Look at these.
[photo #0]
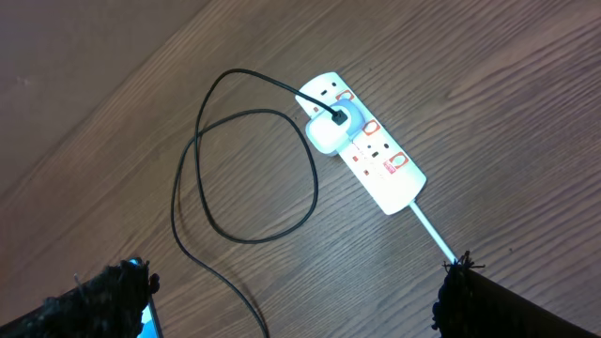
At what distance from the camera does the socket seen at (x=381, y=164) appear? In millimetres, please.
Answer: 374 mm
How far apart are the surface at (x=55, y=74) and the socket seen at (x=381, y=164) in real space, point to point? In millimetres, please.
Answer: 527 mm
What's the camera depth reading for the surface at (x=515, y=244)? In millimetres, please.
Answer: 343 mm
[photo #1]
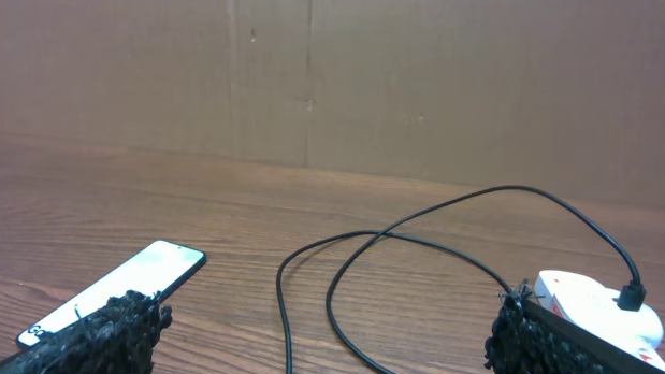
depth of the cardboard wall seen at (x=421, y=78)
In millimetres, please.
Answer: 561 mm
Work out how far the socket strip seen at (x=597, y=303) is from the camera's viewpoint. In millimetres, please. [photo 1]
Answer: 284 mm
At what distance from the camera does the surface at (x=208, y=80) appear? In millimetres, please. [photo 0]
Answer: 505 mm
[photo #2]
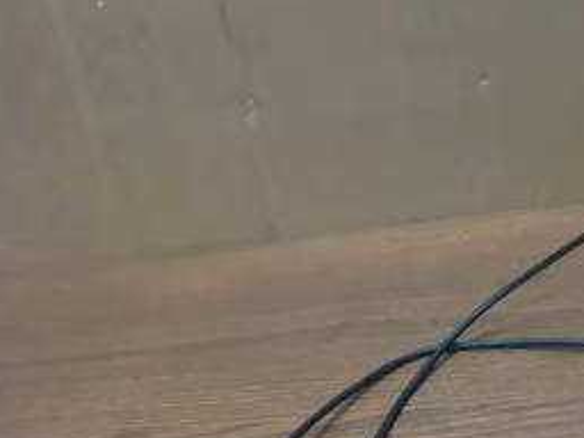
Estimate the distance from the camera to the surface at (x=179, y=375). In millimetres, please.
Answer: 491 mm
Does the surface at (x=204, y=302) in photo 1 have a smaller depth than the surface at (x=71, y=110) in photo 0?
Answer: yes
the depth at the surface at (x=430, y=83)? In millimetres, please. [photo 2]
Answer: 588 mm
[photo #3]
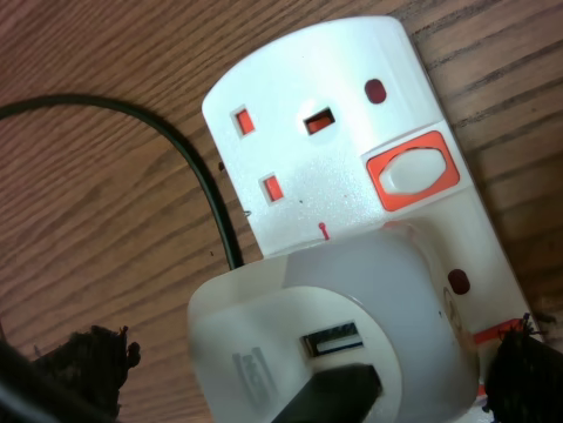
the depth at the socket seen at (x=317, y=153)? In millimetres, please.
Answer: 108 mm
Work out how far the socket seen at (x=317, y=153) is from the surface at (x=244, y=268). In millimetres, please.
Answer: 38 mm
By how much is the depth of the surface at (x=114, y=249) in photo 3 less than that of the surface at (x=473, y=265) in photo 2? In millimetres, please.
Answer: 343 mm
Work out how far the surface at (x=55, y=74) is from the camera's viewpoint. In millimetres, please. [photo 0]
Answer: 487 mm
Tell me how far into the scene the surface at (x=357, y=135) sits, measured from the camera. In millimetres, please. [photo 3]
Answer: 102 mm
